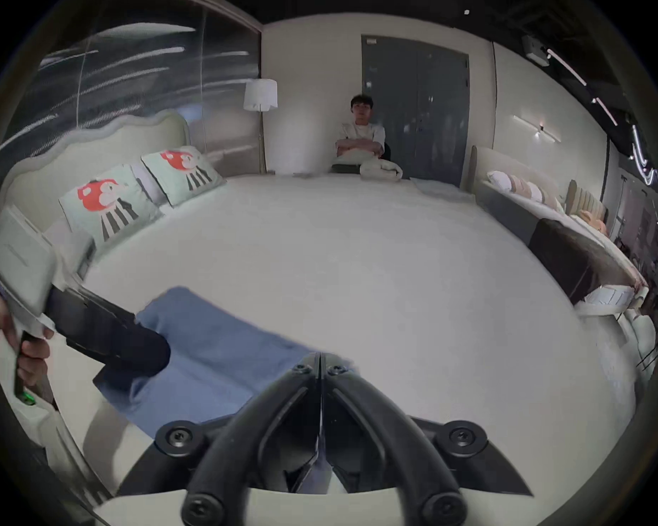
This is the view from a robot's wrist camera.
camera to the point at (x=491, y=189) distance pls
Tell me briefly.
1.73 meters.

Determine the distance from the point at (x=319, y=171) to the point at (x=302, y=115). Tell me briefly.
About 0.81 meters, straight-line.

Please report the distance between the lens and the point at (x=319, y=171). Tell me briefly.
2.52 meters, roughly.

I wonder if the point at (x=495, y=189) is further away from the camera than the point at (x=434, y=169). Write 1 for yes and 0 for no.
0

At what distance from the camera does the point at (x=377, y=298) appear? Tell me briefly.
Approximately 0.29 meters.

Give me the range from the camera to the point at (x=440, y=165). Tell me briefly.
Around 2.26 meters.

